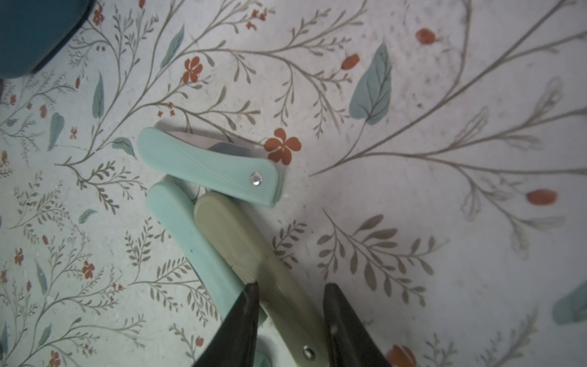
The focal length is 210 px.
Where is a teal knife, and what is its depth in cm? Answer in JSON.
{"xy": [204, 161], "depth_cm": 11.3}
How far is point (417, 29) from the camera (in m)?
0.089
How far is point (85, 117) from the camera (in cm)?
16.4
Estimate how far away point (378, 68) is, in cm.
9.4
